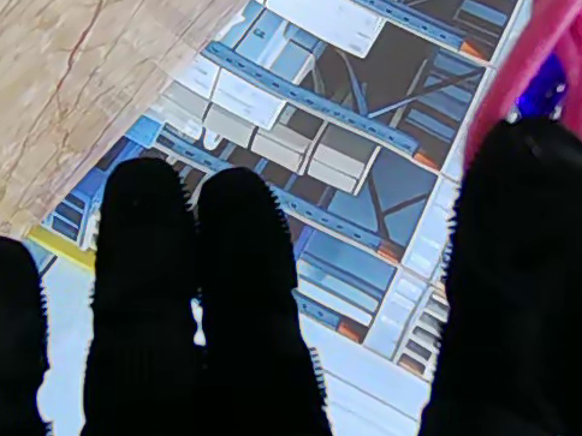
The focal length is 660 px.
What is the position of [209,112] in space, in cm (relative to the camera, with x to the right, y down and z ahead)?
(-6.7, -8.7, 53.3)

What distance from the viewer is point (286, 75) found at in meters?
0.570

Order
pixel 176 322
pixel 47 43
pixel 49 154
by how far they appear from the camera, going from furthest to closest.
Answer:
pixel 49 154
pixel 47 43
pixel 176 322

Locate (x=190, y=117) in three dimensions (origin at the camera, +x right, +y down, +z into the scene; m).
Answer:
(-0.082, -0.082, 0.527)

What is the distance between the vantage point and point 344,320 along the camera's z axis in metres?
0.472

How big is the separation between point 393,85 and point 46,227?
32.1cm

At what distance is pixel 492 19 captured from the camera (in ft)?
2.168

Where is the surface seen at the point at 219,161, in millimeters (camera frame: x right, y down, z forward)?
(-57, -45, 515)

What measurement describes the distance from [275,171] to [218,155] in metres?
0.047

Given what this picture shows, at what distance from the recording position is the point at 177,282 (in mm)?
119

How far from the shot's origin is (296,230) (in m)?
0.498

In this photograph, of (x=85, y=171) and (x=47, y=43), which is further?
(x=85, y=171)

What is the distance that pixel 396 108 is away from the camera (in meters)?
0.578

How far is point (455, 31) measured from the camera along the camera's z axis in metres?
0.640

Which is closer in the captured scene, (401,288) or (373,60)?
(401,288)

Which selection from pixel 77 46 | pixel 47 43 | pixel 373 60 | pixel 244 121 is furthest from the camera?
pixel 373 60

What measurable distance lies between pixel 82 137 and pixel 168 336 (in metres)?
0.345

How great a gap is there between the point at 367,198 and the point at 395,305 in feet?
0.297

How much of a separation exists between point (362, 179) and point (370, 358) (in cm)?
14.7

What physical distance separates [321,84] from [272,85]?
0.044 metres

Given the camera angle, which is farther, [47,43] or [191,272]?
[47,43]

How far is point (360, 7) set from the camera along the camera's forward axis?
0.629 meters

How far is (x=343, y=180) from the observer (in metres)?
0.529
